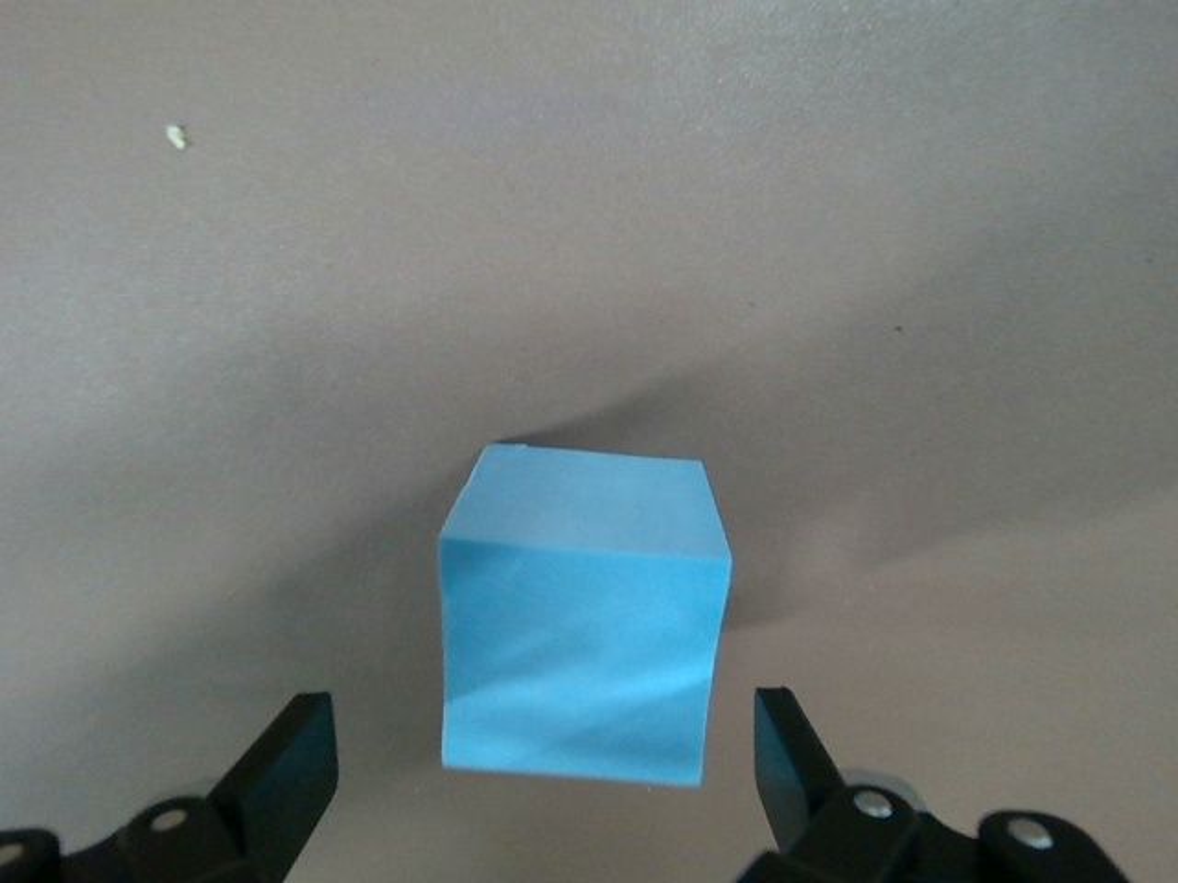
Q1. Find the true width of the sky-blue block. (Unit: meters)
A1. I'd put it at 0.055 metres.

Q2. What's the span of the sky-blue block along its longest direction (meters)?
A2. Somewhere around 0.081 metres.

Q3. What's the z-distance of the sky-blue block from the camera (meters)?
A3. Estimated at 0.139 metres.

